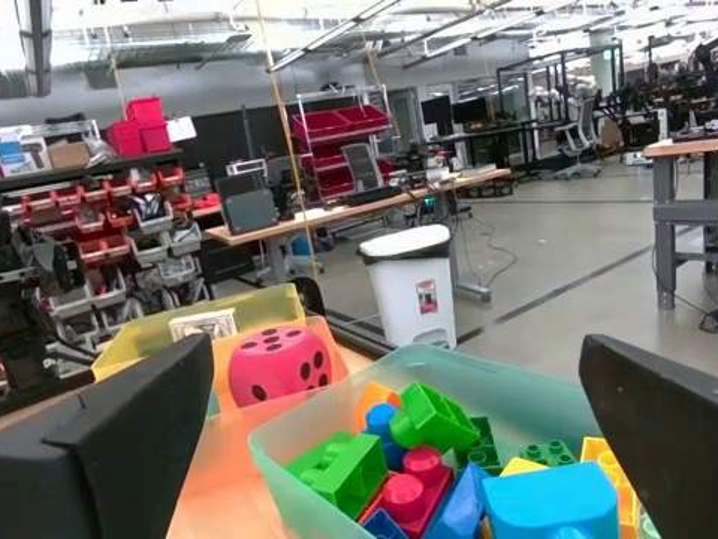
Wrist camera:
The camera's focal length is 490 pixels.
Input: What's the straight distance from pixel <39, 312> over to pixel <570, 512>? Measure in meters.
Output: 0.67 m.
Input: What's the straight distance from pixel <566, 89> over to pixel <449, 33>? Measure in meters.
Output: 1.40 m.
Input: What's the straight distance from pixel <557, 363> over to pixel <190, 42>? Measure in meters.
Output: 4.50 m.
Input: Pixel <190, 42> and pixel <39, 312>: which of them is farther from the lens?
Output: Pixel <190, 42>.
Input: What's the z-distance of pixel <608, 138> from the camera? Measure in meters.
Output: 5.46 m.
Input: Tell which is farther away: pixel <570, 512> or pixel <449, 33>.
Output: Pixel <449, 33>.
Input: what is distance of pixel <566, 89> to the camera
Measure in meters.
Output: 5.26 m.
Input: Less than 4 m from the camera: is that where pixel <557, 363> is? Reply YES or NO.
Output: YES.
